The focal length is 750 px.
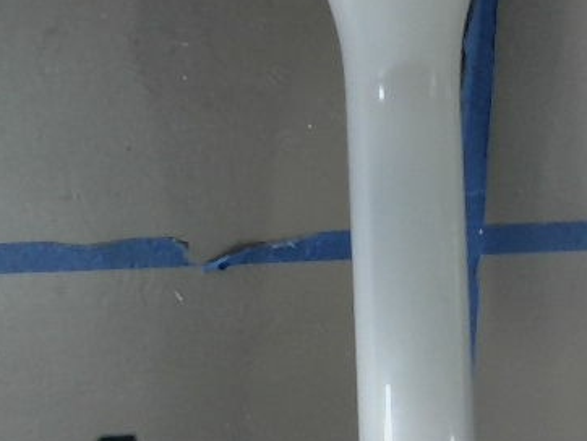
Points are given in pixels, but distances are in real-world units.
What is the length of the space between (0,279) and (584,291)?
7.00 inches

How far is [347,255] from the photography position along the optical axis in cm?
22.6

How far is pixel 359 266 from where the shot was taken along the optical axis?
0.522 ft

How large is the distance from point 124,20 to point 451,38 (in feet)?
0.302

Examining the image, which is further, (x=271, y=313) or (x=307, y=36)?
(x=271, y=313)

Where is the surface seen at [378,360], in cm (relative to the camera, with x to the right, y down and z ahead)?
(1.8, 2.9, 15.8)

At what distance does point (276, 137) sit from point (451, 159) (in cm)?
6.9

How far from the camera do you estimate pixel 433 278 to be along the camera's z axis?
156 millimetres

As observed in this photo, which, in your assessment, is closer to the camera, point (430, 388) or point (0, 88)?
point (430, 388)

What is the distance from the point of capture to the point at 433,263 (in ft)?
0.509

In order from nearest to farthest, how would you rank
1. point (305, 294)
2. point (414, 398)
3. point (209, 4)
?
point (414, 398)
point (209, 4)
point (305, 294)

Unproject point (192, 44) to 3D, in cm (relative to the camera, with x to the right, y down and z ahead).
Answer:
(-2.7, -4.7, 19.9)

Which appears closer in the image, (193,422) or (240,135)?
(240,135)

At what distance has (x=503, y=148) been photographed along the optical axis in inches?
8.37

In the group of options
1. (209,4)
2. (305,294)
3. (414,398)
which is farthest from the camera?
(305,294)

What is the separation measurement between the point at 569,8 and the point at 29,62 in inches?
5.74

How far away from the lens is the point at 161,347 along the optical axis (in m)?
0.238

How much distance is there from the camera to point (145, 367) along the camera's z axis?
0.241 metres

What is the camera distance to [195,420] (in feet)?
0.819

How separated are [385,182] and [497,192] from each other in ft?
0.253

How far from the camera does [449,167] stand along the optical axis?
153mm

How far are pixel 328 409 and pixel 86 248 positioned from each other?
9.3cm

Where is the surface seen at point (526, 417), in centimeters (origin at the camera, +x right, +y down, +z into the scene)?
(7.7, 6.5, 25.2)
